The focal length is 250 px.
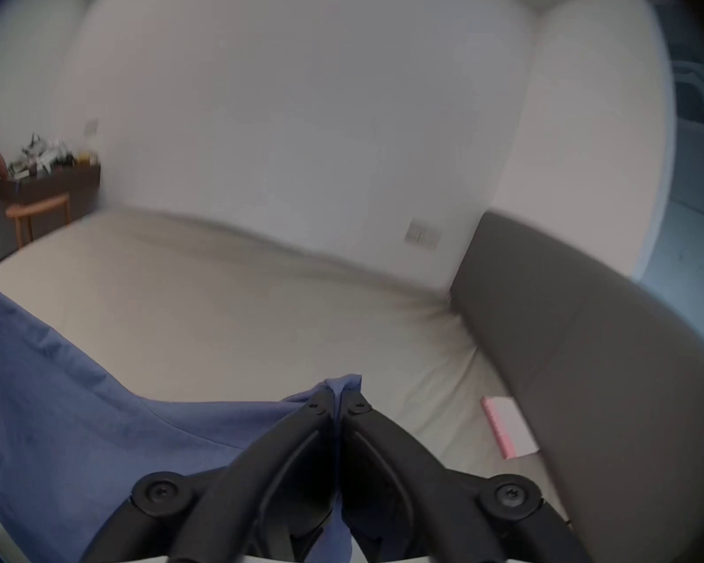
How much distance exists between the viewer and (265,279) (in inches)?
33.45

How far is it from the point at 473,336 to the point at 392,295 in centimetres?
40.0

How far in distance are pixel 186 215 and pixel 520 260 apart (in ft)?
5.13

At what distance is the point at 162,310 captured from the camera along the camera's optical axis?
538mm

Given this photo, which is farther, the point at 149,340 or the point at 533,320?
the point at 533,320

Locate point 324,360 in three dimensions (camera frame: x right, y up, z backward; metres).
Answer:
(-0.069, -0.199, -0.610)

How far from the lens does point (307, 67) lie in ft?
2.76

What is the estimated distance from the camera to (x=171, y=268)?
709 millimetres

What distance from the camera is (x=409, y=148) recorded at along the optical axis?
3.351 feet

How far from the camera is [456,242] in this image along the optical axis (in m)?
1.21

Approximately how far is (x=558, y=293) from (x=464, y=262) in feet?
2.03

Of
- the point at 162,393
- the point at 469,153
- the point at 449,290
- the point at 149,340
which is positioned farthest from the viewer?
the point at 449,290

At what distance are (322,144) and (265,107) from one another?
327 millimetres

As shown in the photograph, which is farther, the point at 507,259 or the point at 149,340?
the point at 507,259

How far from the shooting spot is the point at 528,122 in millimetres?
863

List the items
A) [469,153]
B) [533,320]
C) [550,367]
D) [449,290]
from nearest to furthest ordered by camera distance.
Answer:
1. [550,367]
2. [533,320]
3. [469,153]
4. [449,290]

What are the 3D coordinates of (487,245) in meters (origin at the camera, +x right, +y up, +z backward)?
(0.621, 0.168, -1.038)

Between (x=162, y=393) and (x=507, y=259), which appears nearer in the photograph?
(x=162, y=393)

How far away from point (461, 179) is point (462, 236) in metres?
0.29

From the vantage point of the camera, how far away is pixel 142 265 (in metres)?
0.66

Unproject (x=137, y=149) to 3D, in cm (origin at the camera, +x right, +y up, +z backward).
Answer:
(-118.7, 75.4, -92.1)

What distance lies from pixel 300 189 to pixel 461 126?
2.724 ft

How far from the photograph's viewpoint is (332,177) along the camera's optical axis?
42.42 inches
